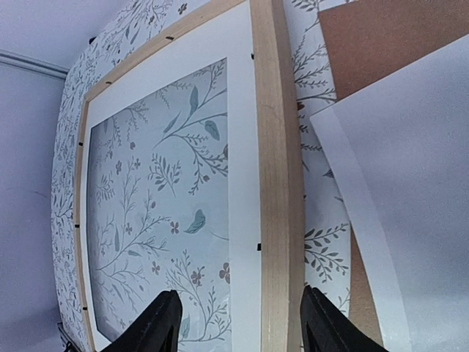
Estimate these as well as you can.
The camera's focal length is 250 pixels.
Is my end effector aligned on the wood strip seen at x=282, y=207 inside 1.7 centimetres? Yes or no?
No
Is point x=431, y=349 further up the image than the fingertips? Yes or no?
No
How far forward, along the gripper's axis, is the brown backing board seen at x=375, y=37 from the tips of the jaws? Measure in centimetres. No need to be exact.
9
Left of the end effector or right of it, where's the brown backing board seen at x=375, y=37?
right
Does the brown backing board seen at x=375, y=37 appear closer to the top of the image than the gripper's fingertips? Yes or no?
Yes
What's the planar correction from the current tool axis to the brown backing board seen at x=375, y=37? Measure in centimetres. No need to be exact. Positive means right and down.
9, -11
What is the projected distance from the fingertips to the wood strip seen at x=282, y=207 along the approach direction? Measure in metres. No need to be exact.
0.05
